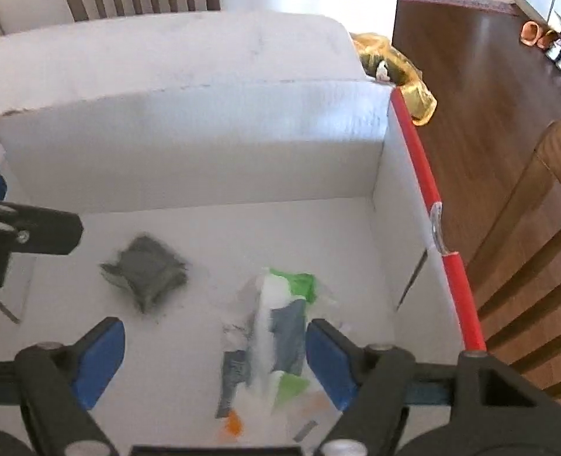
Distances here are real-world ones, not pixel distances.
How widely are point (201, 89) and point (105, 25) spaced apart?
37.9 centimetres

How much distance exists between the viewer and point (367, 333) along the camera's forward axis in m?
0.27

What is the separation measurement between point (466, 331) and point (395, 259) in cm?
10.8

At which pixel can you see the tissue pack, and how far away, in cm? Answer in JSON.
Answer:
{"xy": [274, 335], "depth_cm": 21.7}

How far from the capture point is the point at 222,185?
1.031ft

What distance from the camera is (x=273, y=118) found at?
27.1 cm

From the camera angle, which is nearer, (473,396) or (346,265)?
(473,396)

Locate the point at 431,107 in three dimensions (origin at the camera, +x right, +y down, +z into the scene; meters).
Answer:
(0.438, -0.336, 1.157)

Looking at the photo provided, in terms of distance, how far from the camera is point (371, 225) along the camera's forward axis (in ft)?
1.05

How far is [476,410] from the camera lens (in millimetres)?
67

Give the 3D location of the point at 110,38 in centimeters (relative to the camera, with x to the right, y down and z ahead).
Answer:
(-21.3, -24.7, 49.4)

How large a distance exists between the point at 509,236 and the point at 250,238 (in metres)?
0.38

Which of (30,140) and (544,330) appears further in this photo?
(544,330)

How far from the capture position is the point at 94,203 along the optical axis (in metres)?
0.32

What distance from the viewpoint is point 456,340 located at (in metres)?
0.17

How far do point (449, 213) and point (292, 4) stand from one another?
30.95 inches

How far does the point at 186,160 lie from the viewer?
29.3 cm

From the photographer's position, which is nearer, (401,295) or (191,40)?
(401,295)
